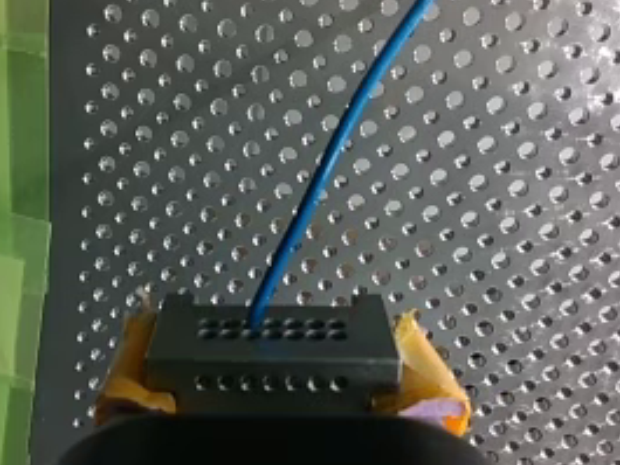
Who's closer to the camera, the table seen at (x=583, y=290) or the spot at (x=26, y=442)? -> table seen at (x=583, y=290)
How far apart, point to point, are the spot at (x=490, y=92) and the table seen at (x=583, y=290)? (Unit: centimeters) Number only. -> 11.9
How far does the camera sit from the spot at (x=581, y=442)? (Unit: centimeters) Number only. -> 41.4
Is the spot at (x=518, y=169) nearer than 17 centimeters to the camera or not? -> no
